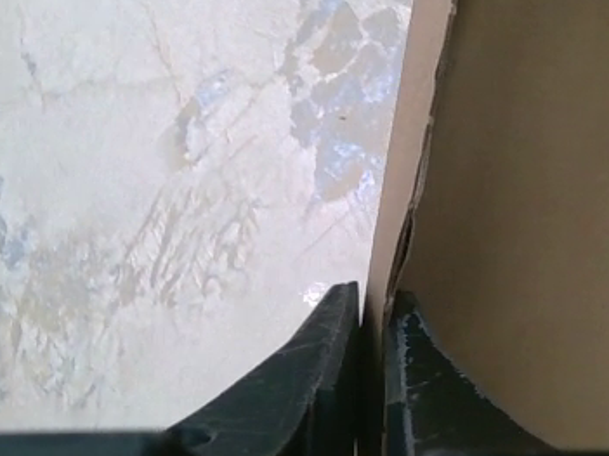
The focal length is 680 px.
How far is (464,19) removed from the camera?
0.512 feet

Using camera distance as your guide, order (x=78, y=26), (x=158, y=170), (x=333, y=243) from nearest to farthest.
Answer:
(x=333, y=243)
(x=158, y=170)
(x=78, y=26)

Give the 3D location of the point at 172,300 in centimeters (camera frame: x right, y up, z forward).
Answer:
(-6.0, -3.4, 33.2)

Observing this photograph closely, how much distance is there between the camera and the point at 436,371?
95 mm

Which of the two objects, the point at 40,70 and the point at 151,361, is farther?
the point at 40,70

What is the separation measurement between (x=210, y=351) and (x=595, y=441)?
18.8 centimetres

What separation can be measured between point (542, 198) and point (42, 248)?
0.981 feet

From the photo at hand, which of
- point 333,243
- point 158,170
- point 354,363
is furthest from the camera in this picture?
point 158,170

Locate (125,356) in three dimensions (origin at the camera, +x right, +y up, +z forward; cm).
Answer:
(-8.5, -6.2, 35.0)

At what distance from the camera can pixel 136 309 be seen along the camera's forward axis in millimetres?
346

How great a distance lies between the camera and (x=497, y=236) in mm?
162

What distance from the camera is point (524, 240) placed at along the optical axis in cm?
16.3

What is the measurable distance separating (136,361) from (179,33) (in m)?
0.159

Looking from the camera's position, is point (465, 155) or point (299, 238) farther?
point (299, 238)

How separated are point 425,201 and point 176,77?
0.202 meters

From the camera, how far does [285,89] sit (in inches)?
11.49

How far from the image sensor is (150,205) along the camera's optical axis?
13.37 inches

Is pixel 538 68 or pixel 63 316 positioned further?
pixel 63 316

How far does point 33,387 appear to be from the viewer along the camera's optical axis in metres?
0.391

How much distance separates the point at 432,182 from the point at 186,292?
19.1 cm

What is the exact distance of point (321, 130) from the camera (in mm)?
281

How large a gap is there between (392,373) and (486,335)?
0.076 meters

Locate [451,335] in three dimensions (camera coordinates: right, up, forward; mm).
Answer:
(36, -26, 163)
